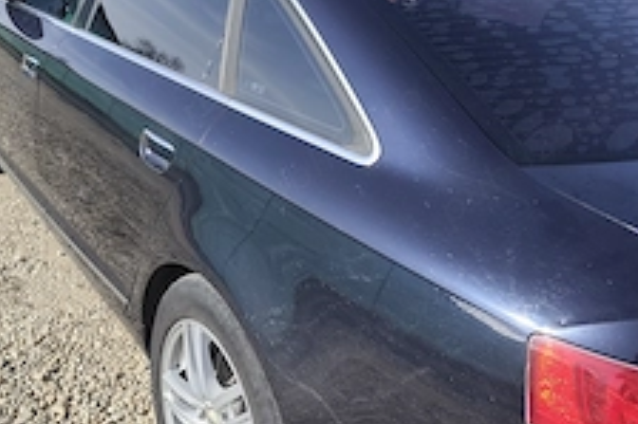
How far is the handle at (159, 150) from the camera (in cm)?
171.3
